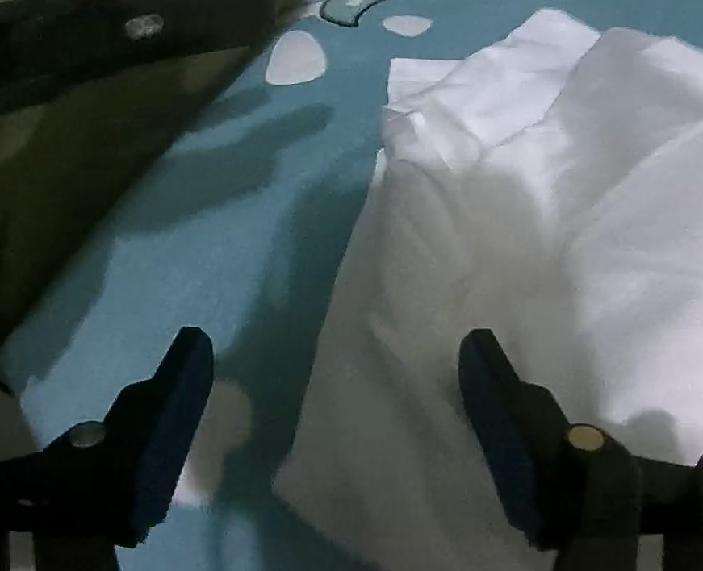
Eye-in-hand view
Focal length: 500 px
<question>What's the camera's distance to the spot at pixel column 505, row 453?</question>
<answer>8.8 centimeters</answer>
<question>what is distance of the olive-green folded cloth located at column 81, row 100 to the camera</question>
<answer>21.3 centimeters</answer>
<question>I'd like the distance from the camera to the spot at pixel column 56, row 357.</question>
<answer>19.6 centimeters</answer>
